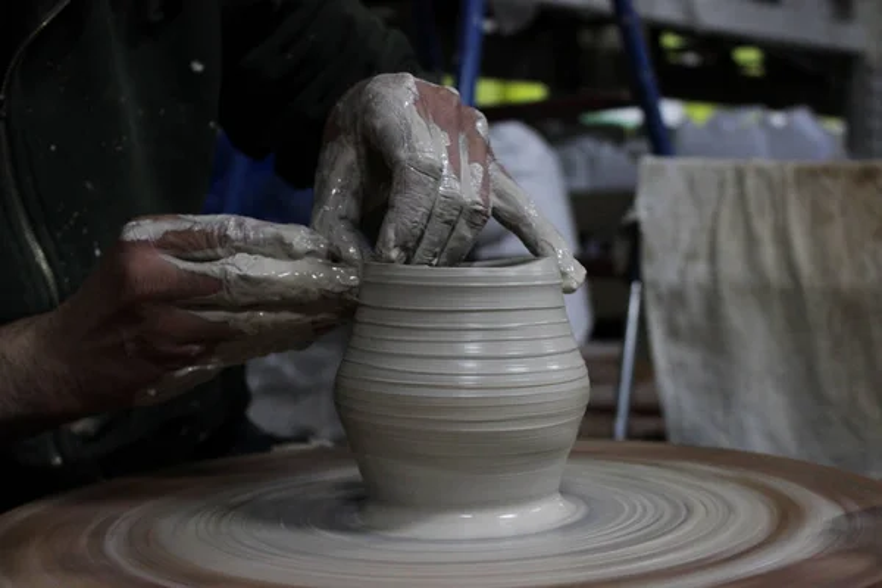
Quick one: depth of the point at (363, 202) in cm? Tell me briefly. Looks like 105.0 cm.
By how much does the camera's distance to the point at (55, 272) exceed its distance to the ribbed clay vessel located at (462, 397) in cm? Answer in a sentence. It's 22.4 cm deeper.
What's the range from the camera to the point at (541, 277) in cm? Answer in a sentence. The camera is 94.8 cm from the point at (541, 277).
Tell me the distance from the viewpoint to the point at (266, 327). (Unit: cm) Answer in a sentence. It's 99.5 cm away.
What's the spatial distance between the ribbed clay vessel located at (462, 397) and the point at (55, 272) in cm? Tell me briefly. Roughly 35.2 cm.
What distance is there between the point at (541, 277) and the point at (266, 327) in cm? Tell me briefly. Somewhere around 16.4 cm.
